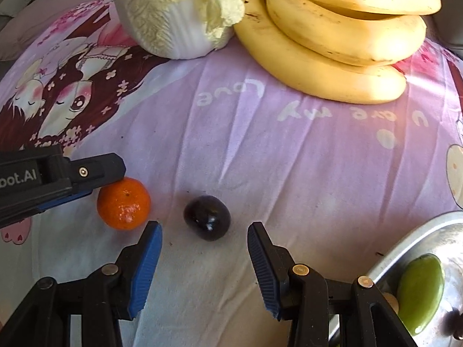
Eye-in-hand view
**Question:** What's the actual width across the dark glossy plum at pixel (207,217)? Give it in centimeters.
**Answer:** 2.8 centimeters

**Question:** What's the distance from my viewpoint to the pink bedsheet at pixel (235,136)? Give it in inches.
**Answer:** 6.4 inches

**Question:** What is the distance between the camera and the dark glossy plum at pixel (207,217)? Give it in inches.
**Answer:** 4.9 inches

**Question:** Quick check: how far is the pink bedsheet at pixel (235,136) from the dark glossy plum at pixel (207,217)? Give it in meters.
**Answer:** 0.066 meters

